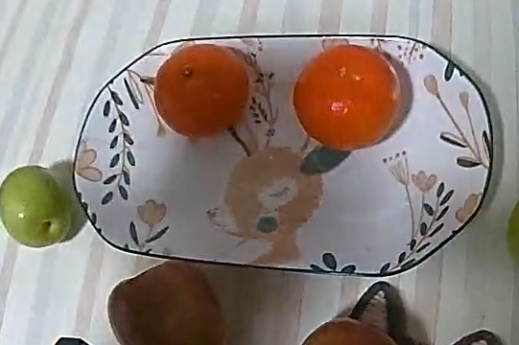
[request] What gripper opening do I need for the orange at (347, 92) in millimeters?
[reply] roughly 64 mm
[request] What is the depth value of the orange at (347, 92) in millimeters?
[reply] roughly 340 mm
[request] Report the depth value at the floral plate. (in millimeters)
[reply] roughly 381 mm
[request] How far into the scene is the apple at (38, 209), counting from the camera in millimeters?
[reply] roughly 373 mm
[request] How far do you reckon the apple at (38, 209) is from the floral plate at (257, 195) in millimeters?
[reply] roughly 151 mm
